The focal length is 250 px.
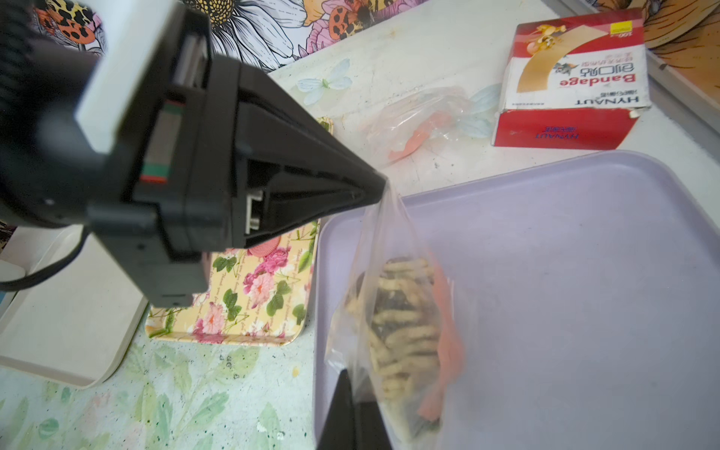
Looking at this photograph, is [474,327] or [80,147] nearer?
[80,147]

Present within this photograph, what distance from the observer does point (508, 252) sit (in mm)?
221

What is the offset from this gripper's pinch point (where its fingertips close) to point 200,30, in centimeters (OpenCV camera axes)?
(-5.9, -12.4, 0.1)

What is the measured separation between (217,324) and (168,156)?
0.25 metres

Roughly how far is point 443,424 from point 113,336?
1.266 feet

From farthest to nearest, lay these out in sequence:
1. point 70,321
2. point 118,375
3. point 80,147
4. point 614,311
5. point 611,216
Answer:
point 70,321
point 118,375
point 611,216
point 614,311
point 80,147

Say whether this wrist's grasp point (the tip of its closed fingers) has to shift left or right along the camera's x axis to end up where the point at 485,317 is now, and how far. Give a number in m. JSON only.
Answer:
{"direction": "right", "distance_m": 0.106}

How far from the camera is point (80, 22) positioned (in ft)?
1.56

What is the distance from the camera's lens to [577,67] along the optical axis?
24.0 cm

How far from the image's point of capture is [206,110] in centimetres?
8.2

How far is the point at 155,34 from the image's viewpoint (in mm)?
69

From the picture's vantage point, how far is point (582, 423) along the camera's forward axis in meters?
0.16

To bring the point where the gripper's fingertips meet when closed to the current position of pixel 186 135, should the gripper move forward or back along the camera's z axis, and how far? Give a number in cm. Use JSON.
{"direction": "back", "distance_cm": 1.9}

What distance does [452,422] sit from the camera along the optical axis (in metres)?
0.18

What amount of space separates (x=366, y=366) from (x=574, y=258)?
205 millimetres

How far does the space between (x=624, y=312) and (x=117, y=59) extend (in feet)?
0.97

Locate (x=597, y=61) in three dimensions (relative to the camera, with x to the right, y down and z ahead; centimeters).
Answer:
(22.9, -15.2, 23.6)

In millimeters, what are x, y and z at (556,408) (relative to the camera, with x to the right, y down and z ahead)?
(136, 108, 168)

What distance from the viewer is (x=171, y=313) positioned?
0.981 ft

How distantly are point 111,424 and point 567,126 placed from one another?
53.2cm

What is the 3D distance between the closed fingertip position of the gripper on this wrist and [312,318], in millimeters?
160

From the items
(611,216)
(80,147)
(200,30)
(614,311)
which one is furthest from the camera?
(611,216)

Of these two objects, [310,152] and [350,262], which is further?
[350,262]

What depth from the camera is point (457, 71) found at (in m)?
0.35

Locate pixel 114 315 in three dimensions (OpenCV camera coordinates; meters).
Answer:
(-0.311, 0.096, 0.327)

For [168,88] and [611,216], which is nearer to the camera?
[168,88]

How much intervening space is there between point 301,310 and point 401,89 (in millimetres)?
315
